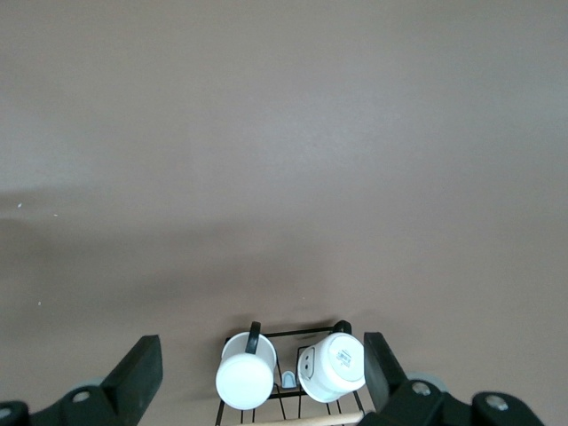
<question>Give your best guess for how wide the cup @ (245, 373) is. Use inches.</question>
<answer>3.3 in</answer>
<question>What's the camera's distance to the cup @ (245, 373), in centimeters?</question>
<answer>52.3 cm</answer>
